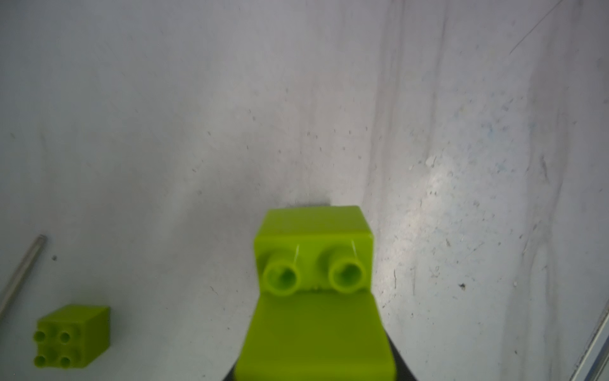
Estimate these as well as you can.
Left of the end effector or right of it, where's the lime-green studded plastic brick at 73,332? Left.
Along the gripper frame's vertical axis, how far is the lime-green studded plastic brick at 73,332 from where the gripper points (m)? 0.057 m down.
depth from camera for the lime-green studded plastic brick at 73,332
Report lengths in m. 0.144 m.
